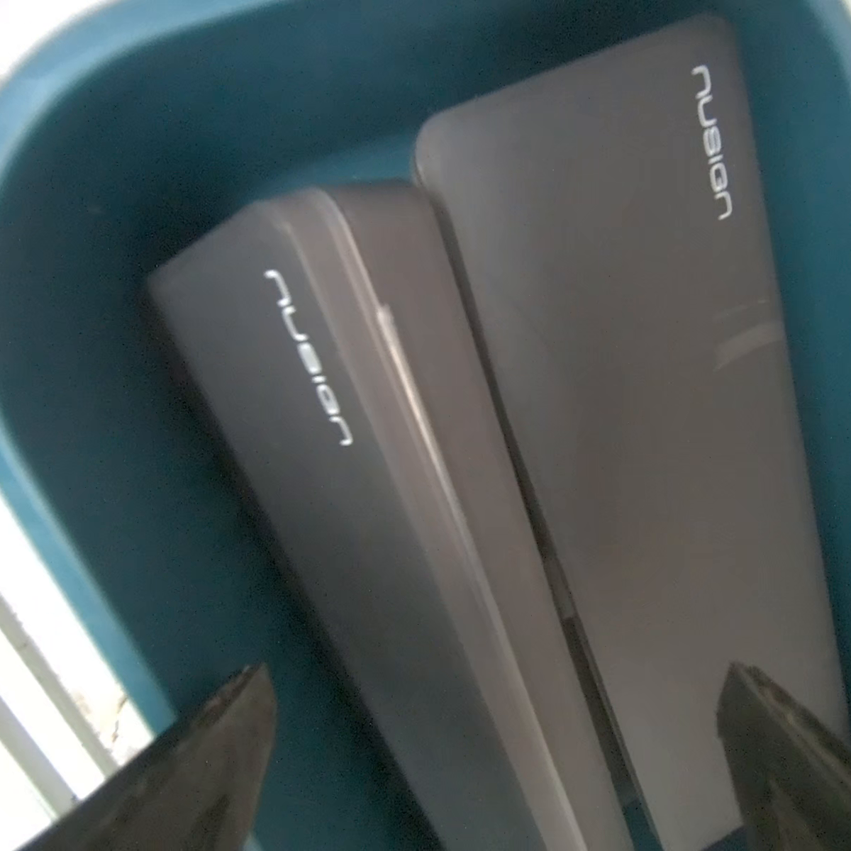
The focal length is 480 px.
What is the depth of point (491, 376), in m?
0.099
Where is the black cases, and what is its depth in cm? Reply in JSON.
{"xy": [602, 405], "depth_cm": 10.4}
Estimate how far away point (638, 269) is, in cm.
9.9
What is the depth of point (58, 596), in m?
0.138
